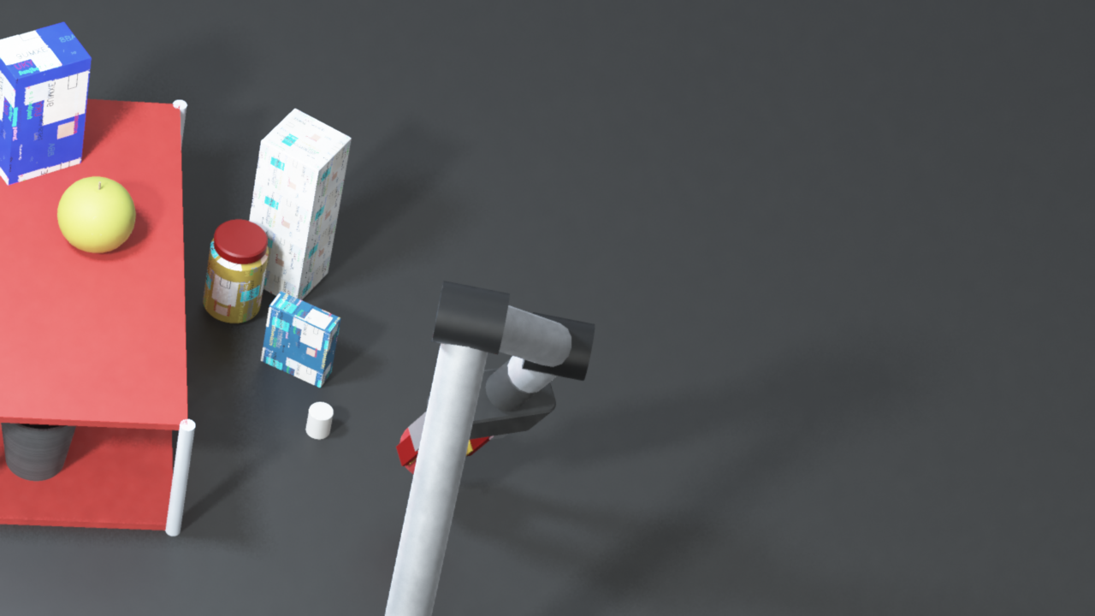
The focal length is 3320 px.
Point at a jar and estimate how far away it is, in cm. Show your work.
Pixel: (236, 271)
Endpoints: (228, 322), (244, 220)
Span in the image = sqrt((244 - 228)^2 + (322 - 220)^2) = 103 px
Physical span ≈ 12.1 cm
Distance from the camera = focal length * physical span / span in the image = 3320 * 12.1 / 103 = 390.0 cm
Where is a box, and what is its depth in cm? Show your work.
Pixel: (300, 339)
Endpoints: (267, 324), (334, 354)
Span in the image = sqrt((334 - 267)^2 + (354 - 324)^2) = 73 px
Physical span ≈ 8.2 cm
Distance from the camera = focal length * physical span / span in the image = 3320 * 8.2 / 73 = 372.9 cm
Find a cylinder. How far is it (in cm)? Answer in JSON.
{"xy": [319, 420], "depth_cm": 365.2}
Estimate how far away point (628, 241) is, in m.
3.979
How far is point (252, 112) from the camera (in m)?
4.024
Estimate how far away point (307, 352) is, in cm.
369.9
